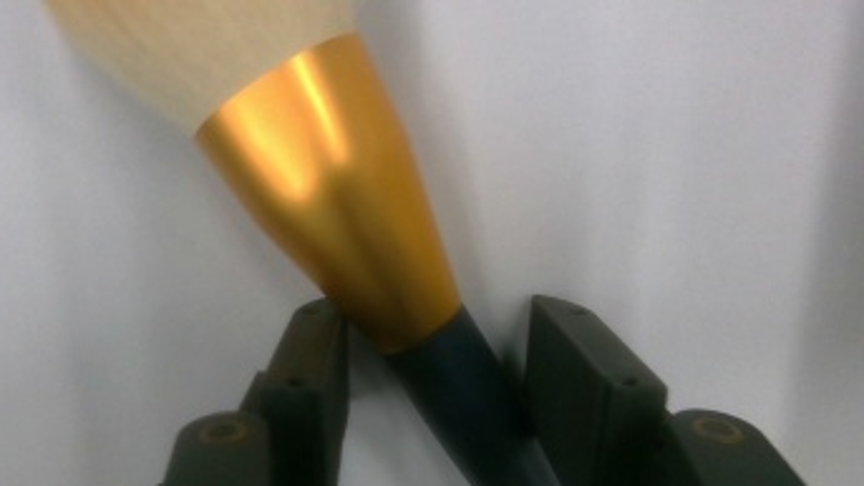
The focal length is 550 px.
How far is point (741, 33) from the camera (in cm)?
9.6
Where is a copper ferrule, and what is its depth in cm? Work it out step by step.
Position in the image: (303, 142)
Edge pixels: (267, 73), (436, 327)
Apparent size = sqrt((436 - 267)^2 + (327 - 73)^2) = 305 px
True size ≈ 4.3 cm
Distance from the camera = focal length * true size / apparent size = 550 * 4.3 / 305 = 7.8 cm
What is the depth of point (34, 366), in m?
0.116
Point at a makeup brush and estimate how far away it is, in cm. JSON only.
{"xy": [250, 69], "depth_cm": 7.3}
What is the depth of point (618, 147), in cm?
10.2
